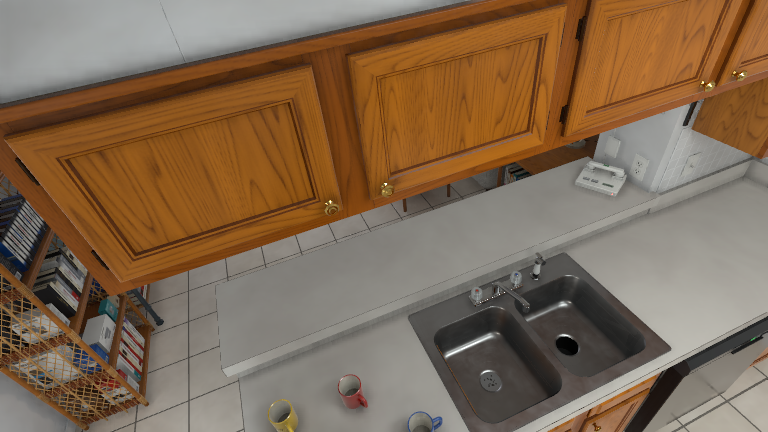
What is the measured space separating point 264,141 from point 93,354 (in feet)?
6.621

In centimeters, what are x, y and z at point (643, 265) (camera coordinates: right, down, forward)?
(112.2, 21.4, 170.2)

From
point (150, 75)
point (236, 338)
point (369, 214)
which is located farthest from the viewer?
point (369, 214)

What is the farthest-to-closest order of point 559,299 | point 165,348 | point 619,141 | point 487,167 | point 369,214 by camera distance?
point 369,214 → point 165,348 → point 619,141 → point 559,299 → point 487,167

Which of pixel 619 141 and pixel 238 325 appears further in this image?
pixel 619 141

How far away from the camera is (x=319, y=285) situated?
164.0 centimetres

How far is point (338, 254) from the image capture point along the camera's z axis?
1.768m

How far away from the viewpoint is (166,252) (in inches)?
29.58

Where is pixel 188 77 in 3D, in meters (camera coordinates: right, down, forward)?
(-0.301, -0.213, 0.605)

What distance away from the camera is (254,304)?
5.247 feet

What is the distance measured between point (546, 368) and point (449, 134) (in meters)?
1.044

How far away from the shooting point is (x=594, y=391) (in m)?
1.323

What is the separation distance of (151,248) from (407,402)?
996mm

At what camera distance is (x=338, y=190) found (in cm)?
82.3

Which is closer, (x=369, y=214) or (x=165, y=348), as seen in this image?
(x=165, y=348)

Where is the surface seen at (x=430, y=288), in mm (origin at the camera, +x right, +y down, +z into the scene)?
(186, 291, 1578)

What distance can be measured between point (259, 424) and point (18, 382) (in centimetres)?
150.1

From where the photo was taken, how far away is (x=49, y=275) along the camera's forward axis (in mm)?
1970

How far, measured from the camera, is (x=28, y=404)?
206.3cm

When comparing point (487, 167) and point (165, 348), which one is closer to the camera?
point (487, 167)

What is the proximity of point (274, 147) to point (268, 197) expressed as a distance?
108 mm

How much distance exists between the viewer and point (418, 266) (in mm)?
1662

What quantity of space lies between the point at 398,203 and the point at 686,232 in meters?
2.225
